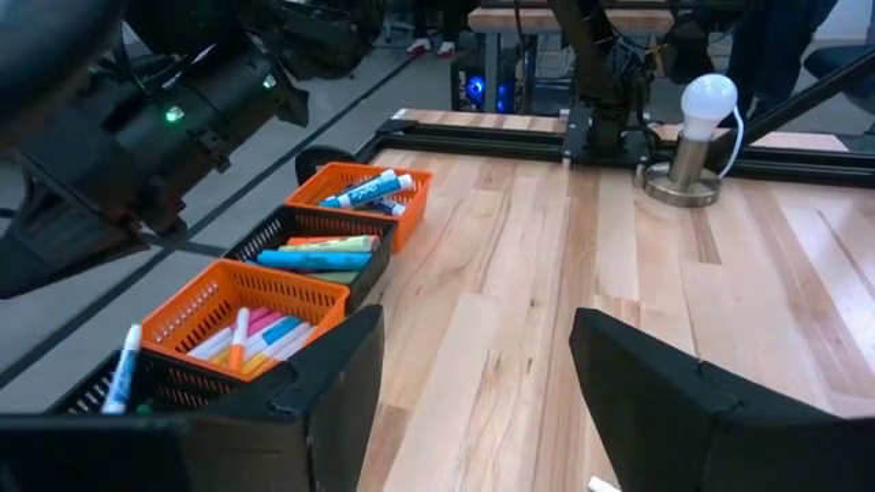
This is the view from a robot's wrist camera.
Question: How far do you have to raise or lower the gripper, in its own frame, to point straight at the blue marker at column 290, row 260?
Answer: down by 10.8 centimeters

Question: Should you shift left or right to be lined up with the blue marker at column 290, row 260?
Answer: left

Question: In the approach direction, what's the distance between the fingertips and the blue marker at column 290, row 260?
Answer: 32.3 centimeters

